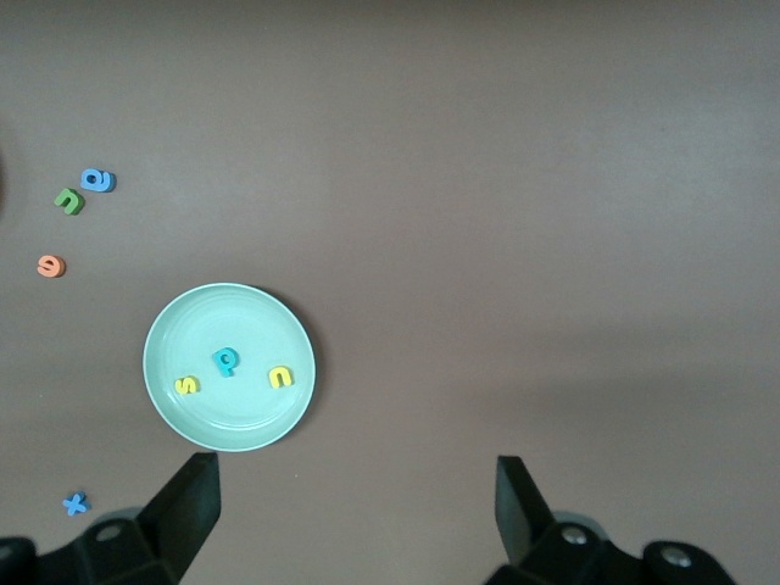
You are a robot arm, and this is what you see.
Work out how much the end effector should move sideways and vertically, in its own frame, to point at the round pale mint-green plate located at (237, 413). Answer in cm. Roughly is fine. left 17 centimetres, then down 13 centimetres
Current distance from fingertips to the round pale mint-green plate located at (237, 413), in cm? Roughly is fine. 45 centimetres
